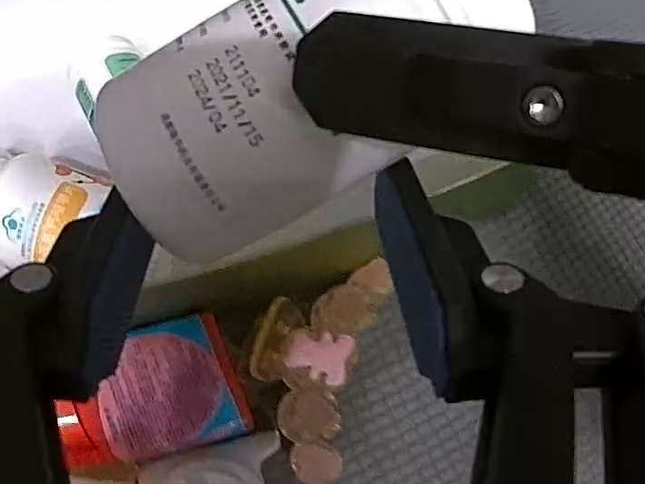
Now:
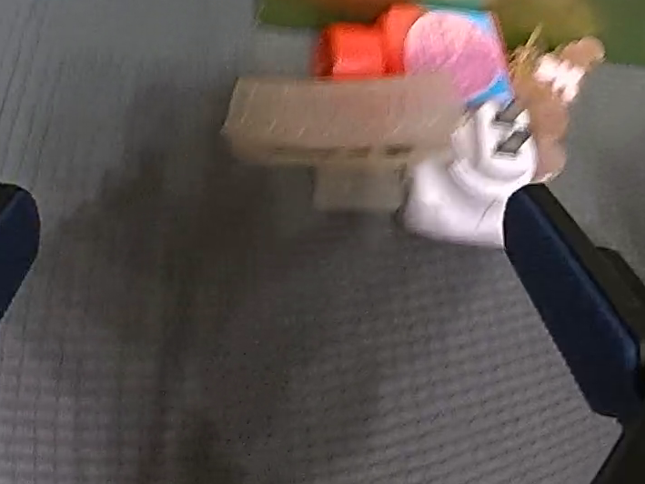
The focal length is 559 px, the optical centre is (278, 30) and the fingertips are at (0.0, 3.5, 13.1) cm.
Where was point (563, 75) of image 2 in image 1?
[324, 357]
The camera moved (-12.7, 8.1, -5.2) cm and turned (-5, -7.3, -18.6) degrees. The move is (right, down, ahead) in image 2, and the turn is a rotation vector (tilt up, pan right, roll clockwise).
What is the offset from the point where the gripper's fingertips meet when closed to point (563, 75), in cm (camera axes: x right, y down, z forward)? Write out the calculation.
Same point in image 1: (324, 357)
Lens distortion: too large to triangulate
Depth: about 23.2 cm
Right of the camera: about 13.1 cm
Down from the camera: about 2.1 cm
From the fingertips = (right, down, depth) - fingertips = (13.1, 2.1, 23.2) - (0.0, 3.5, 13.1) = (13.1, -1.4, 10.1) cm
Would the fingertips close on that exact spot? no
